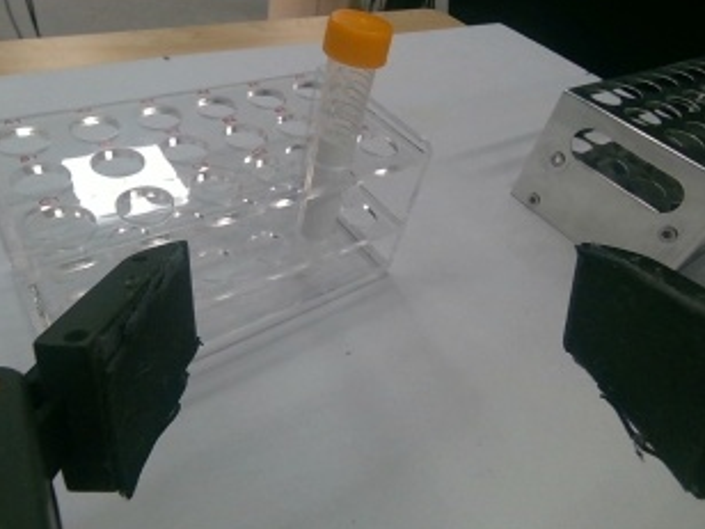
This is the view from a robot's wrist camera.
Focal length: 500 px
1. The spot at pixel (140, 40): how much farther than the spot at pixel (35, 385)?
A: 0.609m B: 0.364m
B
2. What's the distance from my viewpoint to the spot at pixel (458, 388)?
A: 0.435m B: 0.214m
B
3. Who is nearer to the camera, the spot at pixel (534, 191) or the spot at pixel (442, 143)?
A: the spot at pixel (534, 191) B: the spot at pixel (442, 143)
A
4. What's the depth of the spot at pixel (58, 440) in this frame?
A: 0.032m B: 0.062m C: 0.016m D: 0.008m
B
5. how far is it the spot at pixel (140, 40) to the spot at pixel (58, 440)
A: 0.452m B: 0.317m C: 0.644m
A
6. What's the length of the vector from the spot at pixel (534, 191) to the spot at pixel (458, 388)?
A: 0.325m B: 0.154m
B
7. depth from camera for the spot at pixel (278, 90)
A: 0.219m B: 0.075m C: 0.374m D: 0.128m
A
